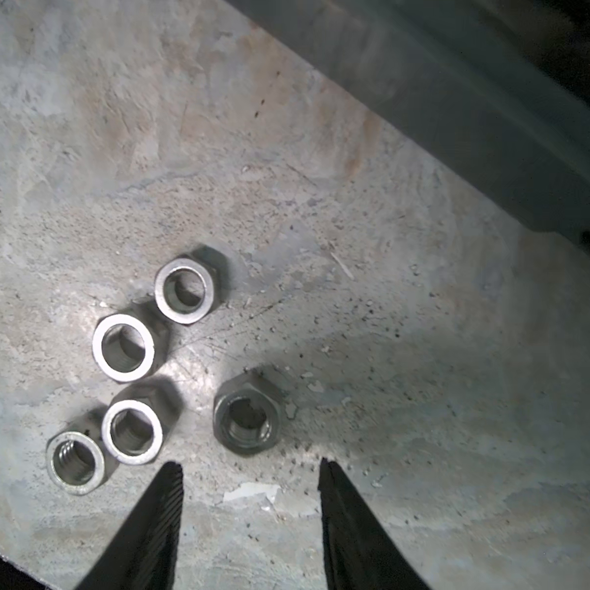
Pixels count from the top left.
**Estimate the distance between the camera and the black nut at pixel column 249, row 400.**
About 115 mm from the camera.

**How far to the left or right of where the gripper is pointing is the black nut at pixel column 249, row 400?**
Best guess: 3 mm right.

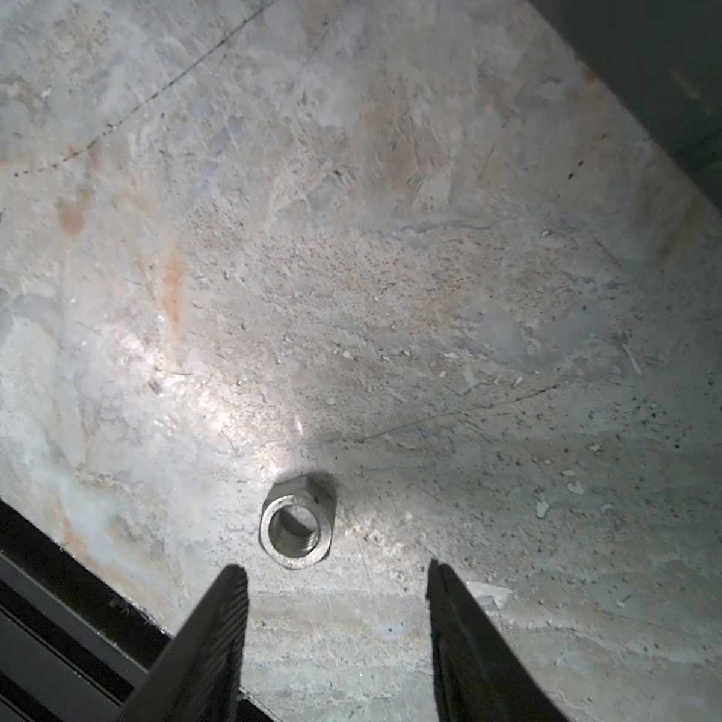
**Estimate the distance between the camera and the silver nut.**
About 134 mm from the camera.

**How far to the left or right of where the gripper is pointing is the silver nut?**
Best guess: 10 mm left.

